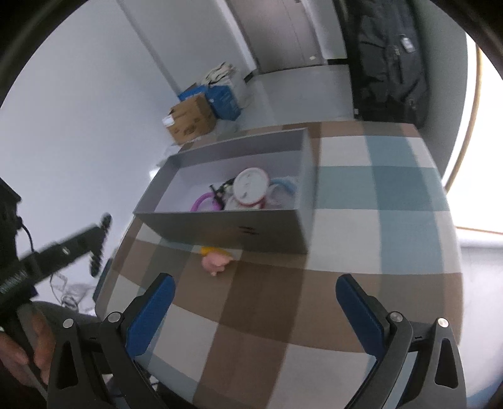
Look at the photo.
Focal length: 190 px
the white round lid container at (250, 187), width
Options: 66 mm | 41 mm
41 mm
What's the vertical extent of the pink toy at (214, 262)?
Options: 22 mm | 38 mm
22 mm
